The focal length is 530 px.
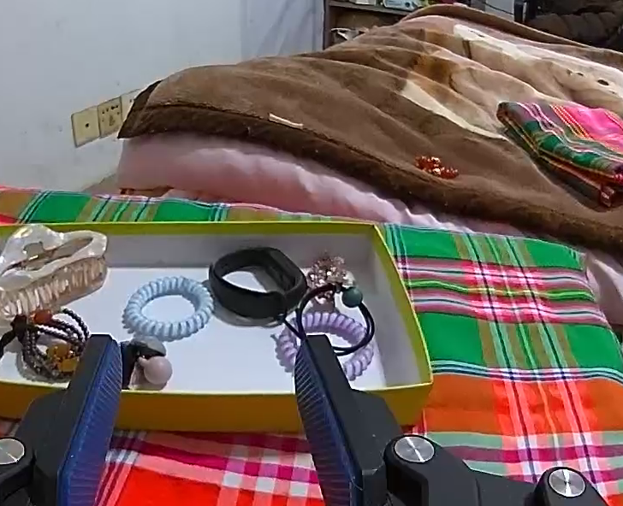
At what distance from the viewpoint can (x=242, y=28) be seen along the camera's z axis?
1747mm

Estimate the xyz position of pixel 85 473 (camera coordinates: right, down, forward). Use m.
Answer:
(-0.037, 0.038, 0.078)

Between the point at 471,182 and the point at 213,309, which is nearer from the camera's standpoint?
the point at 213,309

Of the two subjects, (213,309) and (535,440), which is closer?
(535,440)

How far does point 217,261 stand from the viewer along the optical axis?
0.347m

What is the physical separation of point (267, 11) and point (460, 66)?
1.216 metres

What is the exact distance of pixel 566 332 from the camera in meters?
0.327

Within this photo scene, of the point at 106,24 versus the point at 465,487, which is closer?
the point at 465,487

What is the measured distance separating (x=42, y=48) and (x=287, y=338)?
108.5 cm

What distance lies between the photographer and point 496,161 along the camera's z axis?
2.101 feet

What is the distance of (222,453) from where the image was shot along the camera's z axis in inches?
9.50

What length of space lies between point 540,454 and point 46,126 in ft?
4.029

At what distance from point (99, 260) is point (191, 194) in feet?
0.920

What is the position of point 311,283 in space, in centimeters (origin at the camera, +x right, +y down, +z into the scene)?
(0.0, 2.0, 35.1)

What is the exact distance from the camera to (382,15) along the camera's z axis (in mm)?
2240

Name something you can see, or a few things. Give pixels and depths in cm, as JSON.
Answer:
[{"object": "bed", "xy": [508, 90], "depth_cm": 88.9}]

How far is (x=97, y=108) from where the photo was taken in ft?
4.146

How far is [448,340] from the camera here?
0.316 metres
